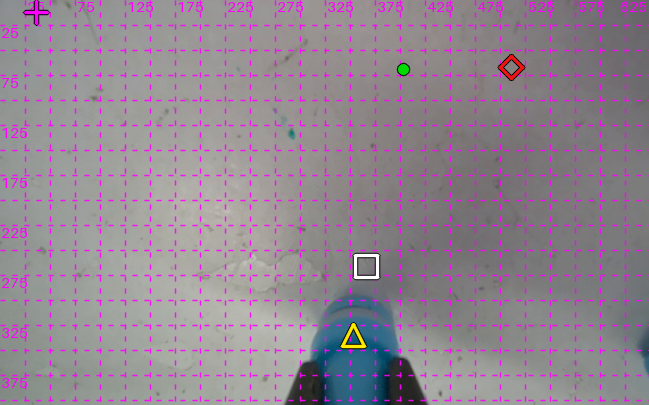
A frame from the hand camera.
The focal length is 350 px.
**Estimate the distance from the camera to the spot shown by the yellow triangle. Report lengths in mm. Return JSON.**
{"estimate_mm": 95}

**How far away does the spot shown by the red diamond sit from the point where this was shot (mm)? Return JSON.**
{"estimate_mm": 91}

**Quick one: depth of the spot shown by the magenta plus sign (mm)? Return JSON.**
{"estimate_mm": 100}

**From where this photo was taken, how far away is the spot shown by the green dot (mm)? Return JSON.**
{"estimate_mm": 94}

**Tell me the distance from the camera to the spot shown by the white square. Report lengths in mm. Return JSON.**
{"estimate_mm": 113}

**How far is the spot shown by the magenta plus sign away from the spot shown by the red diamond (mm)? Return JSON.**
{"estimate_mm": 132}

